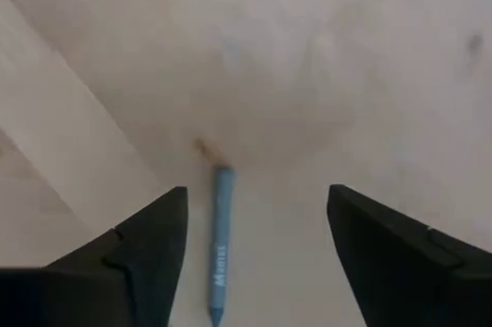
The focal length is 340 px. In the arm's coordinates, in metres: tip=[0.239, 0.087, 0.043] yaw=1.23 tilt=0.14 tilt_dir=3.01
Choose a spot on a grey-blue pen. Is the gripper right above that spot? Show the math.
Grey-blue pen: pixel (224, 174)
Going straight down, the gripper lands at: (249, 153)
Error right in the image: about -0.012 m
Error up in the image: about -0.011 m
Image right, in the arm's axes = (cos(yaw), sin(yaw)) = (cos(1.23), sin(1.23)) = (0.334, 0.942)
Image up, in the arm's axes = (-sin(yaw), cos(yaw)) = (-0.942, 0.334)
Move = error right * image right + error up * image up = -0.012 * (0.334, 0.942) + (-0.011) * (-0.942, 0.334) = (0.006, -0.015) m
Target = tip + move = (0.239, 0.087) + (0.006, -0.015) = (0.245, 0.072) m
Length of the move = sqrt(0.006^2 + (-0.015)^2) = 0.016 m
Lined up (within 0.02 m)? 0.016 < 0.02, so yes
